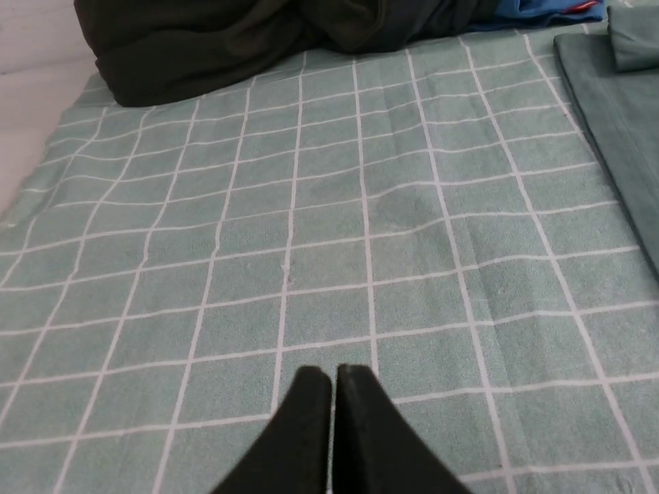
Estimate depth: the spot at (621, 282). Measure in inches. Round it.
12 in
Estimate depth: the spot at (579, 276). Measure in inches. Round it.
12 in
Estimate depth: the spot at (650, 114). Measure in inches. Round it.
16 in
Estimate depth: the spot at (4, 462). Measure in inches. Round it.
11 in
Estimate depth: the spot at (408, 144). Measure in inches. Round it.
17 in
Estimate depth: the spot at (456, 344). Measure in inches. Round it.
11 in
